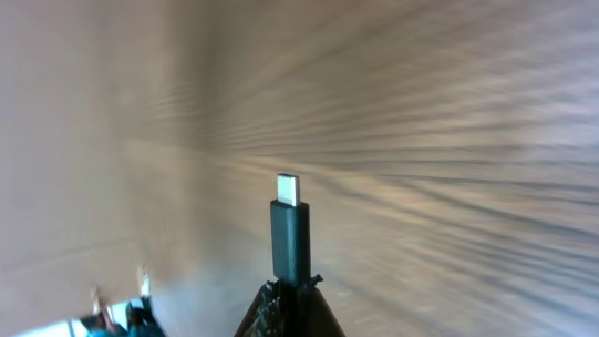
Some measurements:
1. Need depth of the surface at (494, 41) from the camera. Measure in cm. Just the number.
13.6
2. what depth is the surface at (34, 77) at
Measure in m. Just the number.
0.682
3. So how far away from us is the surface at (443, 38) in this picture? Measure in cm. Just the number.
15.2
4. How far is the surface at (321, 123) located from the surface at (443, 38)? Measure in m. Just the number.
0.091
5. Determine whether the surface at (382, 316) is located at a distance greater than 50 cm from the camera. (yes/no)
No
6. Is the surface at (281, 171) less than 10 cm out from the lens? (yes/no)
No
